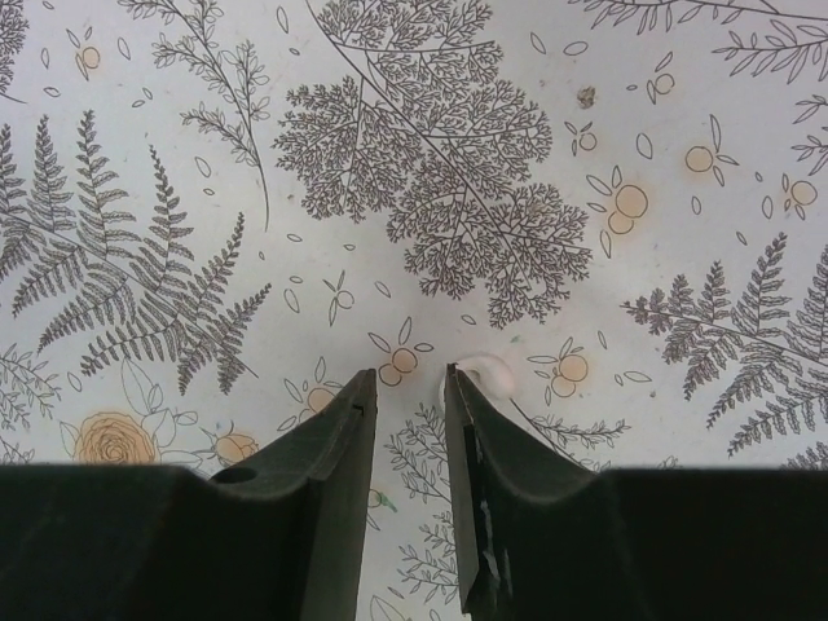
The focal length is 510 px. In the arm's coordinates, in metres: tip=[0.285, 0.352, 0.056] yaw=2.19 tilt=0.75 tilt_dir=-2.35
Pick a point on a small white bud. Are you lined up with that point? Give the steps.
Small white bud: pixel (492, 375)
Where the gripper would land, going straight down: (428, 353)
Error right in the image ≈ 0.023 m
Error up in the image ≈ -0.008 m
Image right, in the arm's axes = (cos(yaw), sin(yaw)) = (cos(2.19), sin(2.19)) = (-0.580, 0.814)
Image up, in the arm's axes = (-sin(yaw), cos(yaw)) = (-0.814, -0.580)
Move = error right · image right + error up · image up = 0.023 · (-0.580, 0.814) + (-0.008) · (-0.814, -0.580) = (-0.007, 0.023) m
Goal = tip + move = (0.285, 0.352) + (-0.007, 0.023) = (0.278, 0.375) m
Length of the move = √((-0.007)² + 0.023²) = 0.024 m
Lined up (within 0.02 m)? 0.024 ≥ 0.02, so no
